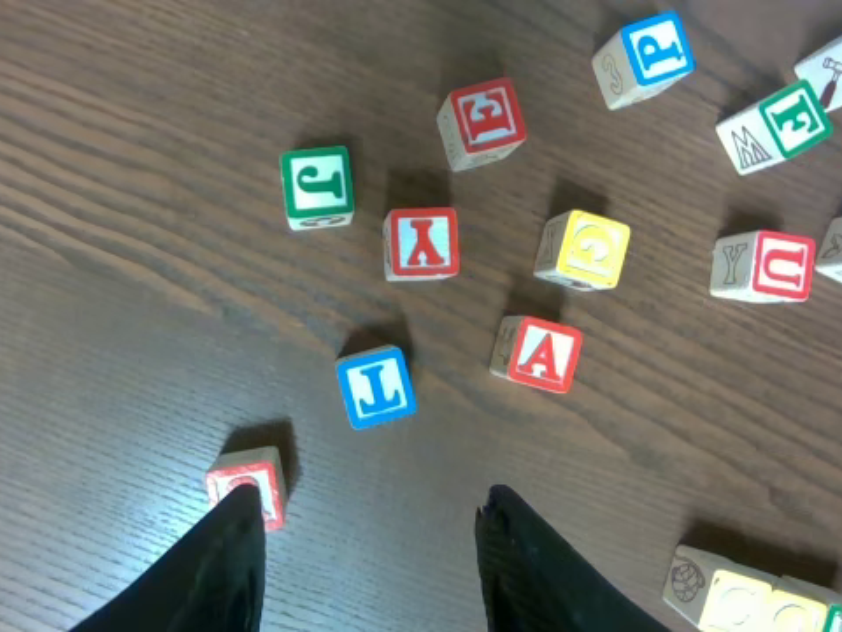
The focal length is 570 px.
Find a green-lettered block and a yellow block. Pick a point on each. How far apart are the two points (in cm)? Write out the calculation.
Green-lettered block: pixel (314, 167), depth ≈ 25.1 cm
Yellow block: pixel (595, 239), depth ≈ 26.0 cm
Gap in the image plane ≈ 13.1 cm
Depth gap = 26.0 - 25.1 = 0.9 cm
Distance = sqrt(gap in the image plane^2 + depth gap^2) = sqrt(13.1^2 + 0.9^2) = 13.1 cm
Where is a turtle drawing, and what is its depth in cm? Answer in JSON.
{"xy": [688, 580], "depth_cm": 27.9}
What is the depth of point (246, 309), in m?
0.278
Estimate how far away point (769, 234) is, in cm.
26.8
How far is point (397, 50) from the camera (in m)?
0.285
